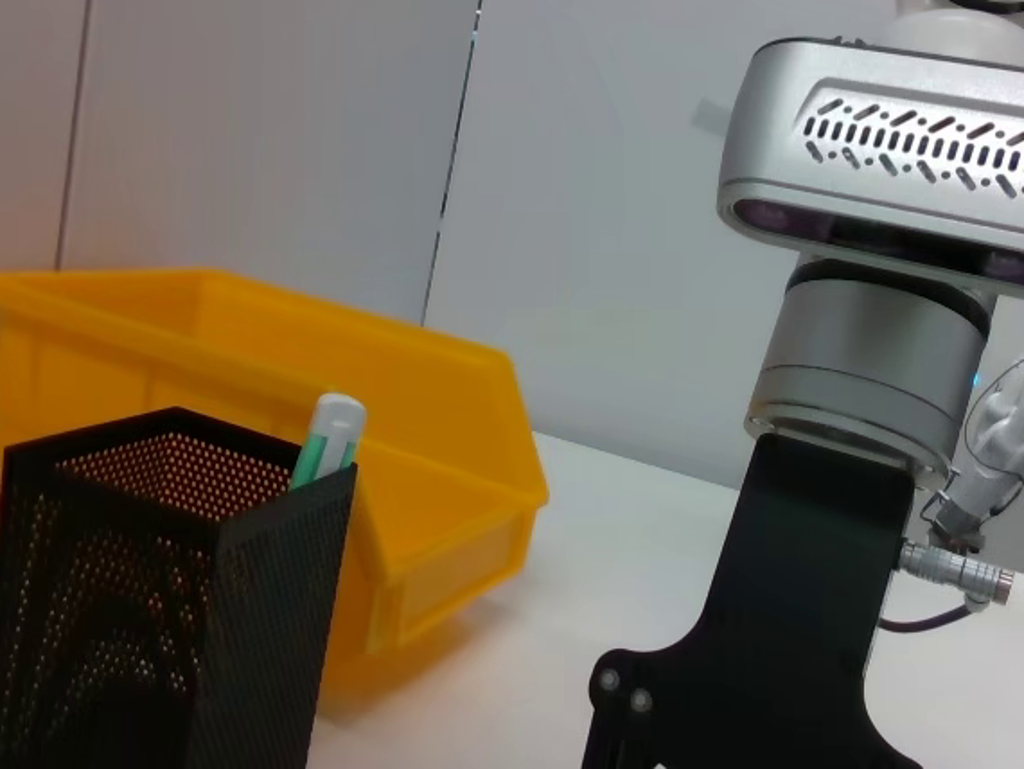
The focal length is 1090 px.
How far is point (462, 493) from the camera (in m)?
0.51
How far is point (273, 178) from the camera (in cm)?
65.3
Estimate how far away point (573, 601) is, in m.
0.55
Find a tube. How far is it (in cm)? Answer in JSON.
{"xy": [329, 439], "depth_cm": 33.0}
